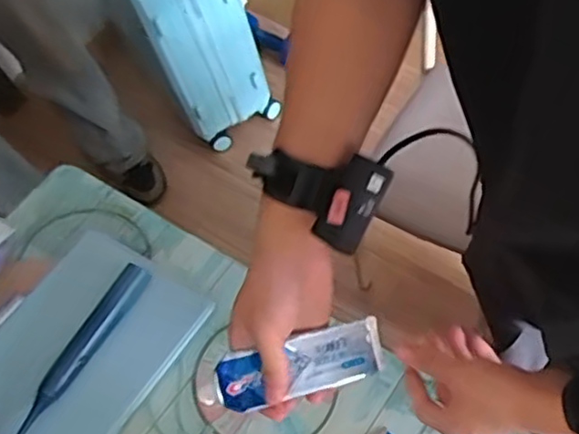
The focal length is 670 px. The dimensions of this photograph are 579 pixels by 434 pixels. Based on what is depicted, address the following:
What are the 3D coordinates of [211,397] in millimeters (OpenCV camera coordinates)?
(-62, 152, 563)

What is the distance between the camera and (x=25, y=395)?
30.96 inches

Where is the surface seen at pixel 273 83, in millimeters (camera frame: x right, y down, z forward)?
(-32, -331, 1769)

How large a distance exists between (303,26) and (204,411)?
431 mm

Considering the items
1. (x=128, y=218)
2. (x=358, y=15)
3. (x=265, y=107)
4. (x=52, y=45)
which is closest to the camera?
(x=358, y=15)

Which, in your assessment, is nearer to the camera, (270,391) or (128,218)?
(270,391)

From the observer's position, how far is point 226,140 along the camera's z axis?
1.81 metres

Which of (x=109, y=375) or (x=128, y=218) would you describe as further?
(x=128, y=218)

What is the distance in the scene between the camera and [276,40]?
70.66 inches

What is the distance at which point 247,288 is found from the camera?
0.54 m

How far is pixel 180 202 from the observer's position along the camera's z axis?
175.0 cm

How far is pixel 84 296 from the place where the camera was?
0.84 m

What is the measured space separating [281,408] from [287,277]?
11.5 centimetres

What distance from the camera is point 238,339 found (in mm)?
557

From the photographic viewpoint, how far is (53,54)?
4.830ft

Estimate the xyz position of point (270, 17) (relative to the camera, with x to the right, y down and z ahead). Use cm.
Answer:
(-4.2, -55.6, 199.9)

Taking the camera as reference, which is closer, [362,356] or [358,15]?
[358,15]

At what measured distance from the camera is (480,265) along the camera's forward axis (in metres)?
1.01

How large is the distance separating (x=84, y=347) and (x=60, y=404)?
0.204 feet

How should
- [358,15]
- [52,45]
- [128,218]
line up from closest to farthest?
[358,15] < [128,218] < [52,45]

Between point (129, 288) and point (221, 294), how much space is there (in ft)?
0.33

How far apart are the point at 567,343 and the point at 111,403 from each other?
0.49 meters

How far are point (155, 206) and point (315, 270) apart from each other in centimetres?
125.8
